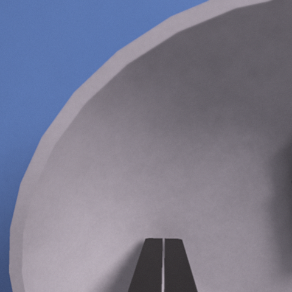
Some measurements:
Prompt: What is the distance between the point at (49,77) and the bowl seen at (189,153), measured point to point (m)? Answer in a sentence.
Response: As the crow flies, the point at (49,77) to the bowl seen at (189,153) is 0.048 m.

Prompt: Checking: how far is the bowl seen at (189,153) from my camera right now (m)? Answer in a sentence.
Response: Measured from the camera, the bowl seen at (189,153) is 0.098 m away.

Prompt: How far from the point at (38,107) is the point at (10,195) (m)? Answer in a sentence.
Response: Between the point at (10,195) and the point at (38,107), the distance is 0.032 m.

